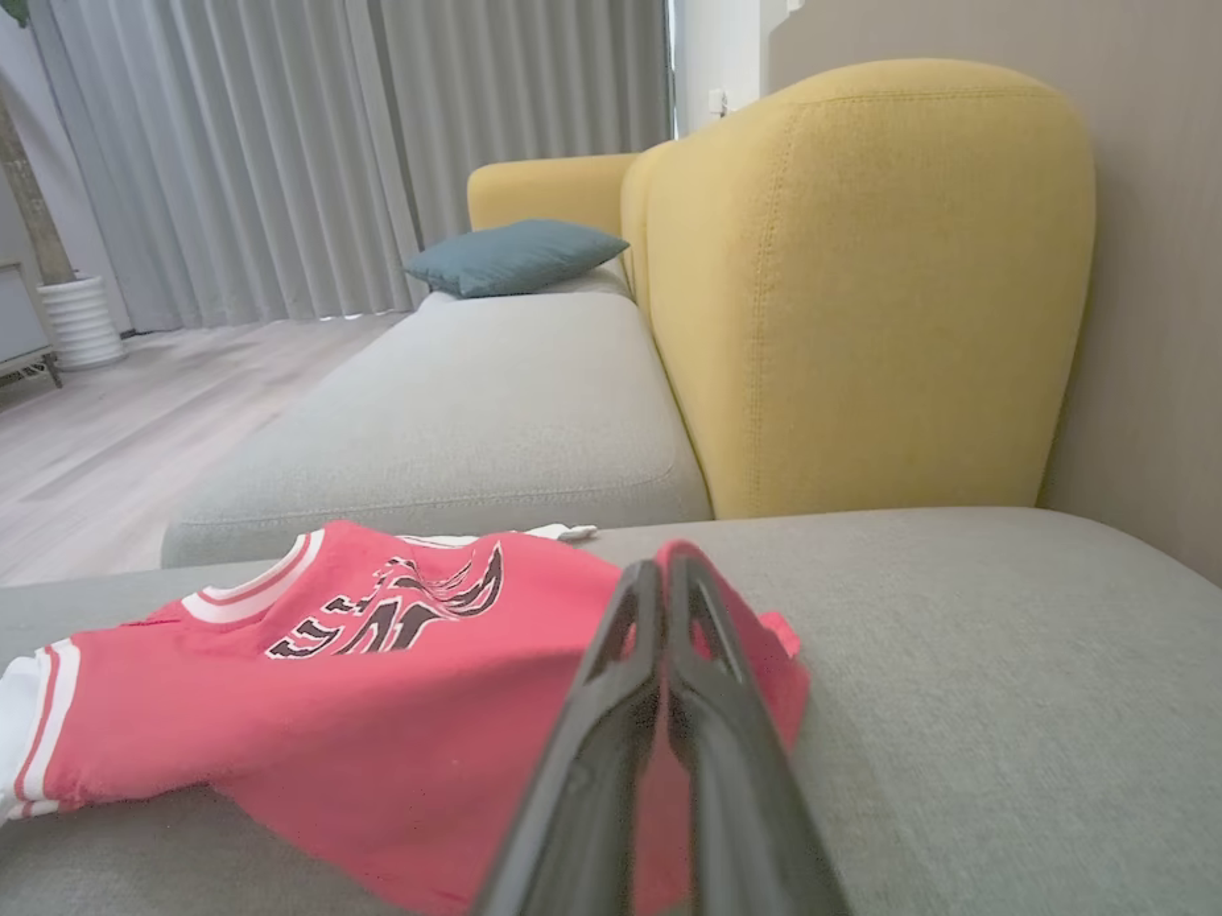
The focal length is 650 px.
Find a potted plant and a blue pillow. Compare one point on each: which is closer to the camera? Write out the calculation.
Potted plant: at (73, 294), depth ≈ 265.3 cm
Blue pillow: at (495, 261), depth ≈ 159.8 cm
Comparison: 159.8 < 265.3
Closer to the camera: blue pillow
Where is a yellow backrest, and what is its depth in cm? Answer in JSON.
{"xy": [859, 252], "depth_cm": 49.7}
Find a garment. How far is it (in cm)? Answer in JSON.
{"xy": [343, 688], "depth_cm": 23.6}
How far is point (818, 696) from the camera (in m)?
0.306
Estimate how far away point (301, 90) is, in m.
3.041
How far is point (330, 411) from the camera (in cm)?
80.0
